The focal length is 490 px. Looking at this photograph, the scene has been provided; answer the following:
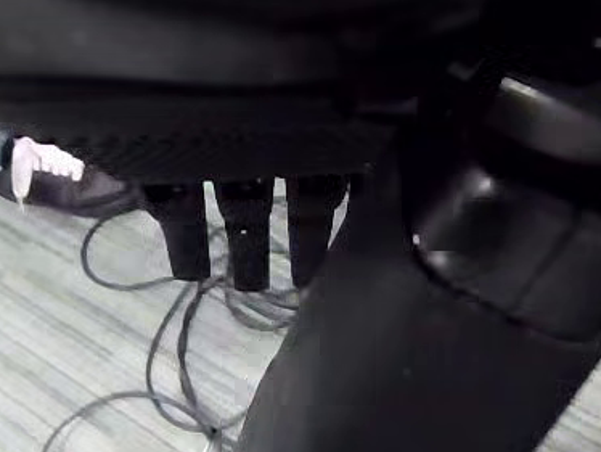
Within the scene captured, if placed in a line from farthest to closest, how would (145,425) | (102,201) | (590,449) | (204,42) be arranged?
(102,201) → (145,425) → (590,449) → (204,42)

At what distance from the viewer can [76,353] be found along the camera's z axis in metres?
0.719

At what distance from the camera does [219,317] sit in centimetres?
71.2

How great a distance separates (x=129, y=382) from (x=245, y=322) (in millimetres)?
191

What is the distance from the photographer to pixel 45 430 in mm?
670

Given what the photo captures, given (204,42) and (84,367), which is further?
(84,367)

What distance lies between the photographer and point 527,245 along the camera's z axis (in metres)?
0.054

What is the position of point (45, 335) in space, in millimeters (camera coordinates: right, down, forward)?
(-398, 171, 739)

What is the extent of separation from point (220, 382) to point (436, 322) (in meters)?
0.658

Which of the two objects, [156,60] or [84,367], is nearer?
[156,60]

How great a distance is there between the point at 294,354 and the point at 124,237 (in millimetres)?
777

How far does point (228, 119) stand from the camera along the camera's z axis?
0.064 m

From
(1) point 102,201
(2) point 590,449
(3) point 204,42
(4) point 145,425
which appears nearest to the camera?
(3) point 204,42

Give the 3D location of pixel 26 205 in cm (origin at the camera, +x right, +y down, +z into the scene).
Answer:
(-47.5, -3.4, 85.2)

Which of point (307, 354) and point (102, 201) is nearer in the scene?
point (307, 354)

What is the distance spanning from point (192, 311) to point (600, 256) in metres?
0.707

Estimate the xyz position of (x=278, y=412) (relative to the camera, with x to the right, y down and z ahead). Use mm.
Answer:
(-4, 31, 77)

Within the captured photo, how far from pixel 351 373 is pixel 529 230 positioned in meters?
0.029

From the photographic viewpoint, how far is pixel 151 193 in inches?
4.67

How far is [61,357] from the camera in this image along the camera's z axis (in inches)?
28.31

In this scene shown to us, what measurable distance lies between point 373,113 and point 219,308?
680 mm

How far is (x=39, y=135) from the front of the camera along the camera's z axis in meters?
0.067

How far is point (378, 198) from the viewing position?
2.57 inches
